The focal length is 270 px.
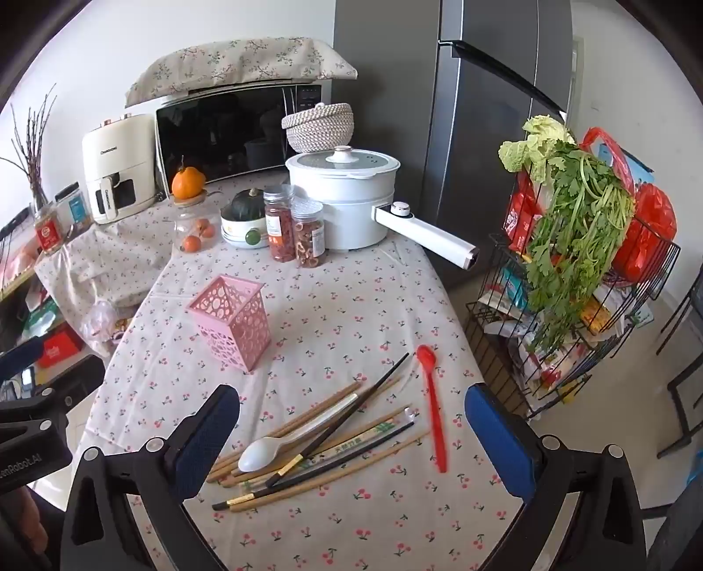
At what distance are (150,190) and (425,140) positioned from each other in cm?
77.0

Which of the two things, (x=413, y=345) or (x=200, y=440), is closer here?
(x=200, y=440)

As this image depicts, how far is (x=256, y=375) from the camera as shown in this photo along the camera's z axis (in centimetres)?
33.9

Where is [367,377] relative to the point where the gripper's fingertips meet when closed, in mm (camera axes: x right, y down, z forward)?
(16, 52, 217)

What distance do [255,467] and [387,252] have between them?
47.1 centimetres

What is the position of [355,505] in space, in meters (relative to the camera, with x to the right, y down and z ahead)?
(0.001, 0.196, 0.220)

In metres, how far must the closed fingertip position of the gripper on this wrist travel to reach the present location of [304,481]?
0.191

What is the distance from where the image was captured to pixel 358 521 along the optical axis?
0.207 metres

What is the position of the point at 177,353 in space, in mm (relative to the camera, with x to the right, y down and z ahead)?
(-273, 68, 352)

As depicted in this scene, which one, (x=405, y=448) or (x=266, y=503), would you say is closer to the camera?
(x=266, y=503)

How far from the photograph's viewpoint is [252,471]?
23.3 centimetres

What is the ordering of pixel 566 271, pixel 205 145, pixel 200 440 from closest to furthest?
1. pixel 200 440
2. pixel 566 271
3. pixel 205 145

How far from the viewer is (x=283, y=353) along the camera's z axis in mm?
369

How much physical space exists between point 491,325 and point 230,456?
52.1cm

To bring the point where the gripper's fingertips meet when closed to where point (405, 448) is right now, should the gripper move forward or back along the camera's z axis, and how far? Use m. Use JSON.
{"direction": "forward", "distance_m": 0.141}

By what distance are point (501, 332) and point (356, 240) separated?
1.158ft

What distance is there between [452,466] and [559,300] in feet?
0.792

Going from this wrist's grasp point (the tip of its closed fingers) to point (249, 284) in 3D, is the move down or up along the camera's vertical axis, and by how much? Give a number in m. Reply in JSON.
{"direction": "up", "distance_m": 0.068}

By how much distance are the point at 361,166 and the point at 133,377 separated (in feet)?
1.783

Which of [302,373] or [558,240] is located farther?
[302,373]

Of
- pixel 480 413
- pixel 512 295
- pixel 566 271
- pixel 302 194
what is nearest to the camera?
pixel 480 413

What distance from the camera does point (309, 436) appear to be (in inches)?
11.09

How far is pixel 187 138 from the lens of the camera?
474 mm

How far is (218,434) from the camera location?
8.1 centimetres

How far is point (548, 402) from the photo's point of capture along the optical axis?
0.409 metres

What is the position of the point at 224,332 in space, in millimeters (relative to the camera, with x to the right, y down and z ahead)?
(-151, 27, 289)

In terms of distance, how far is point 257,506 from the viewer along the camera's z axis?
0.213 m
